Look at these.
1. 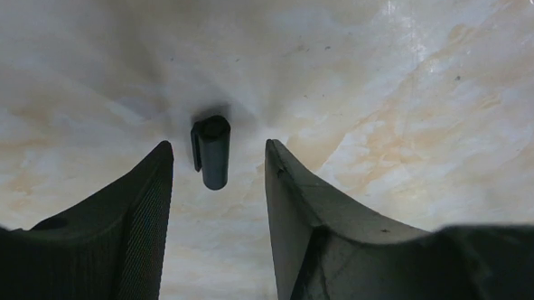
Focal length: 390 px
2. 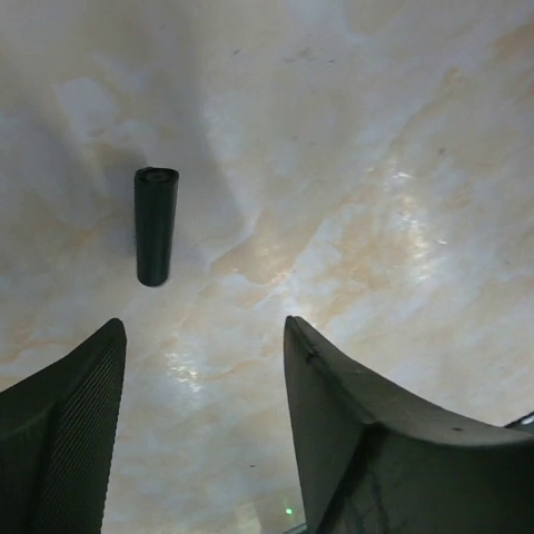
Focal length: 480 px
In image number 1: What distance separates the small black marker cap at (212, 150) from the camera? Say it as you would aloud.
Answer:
six inches
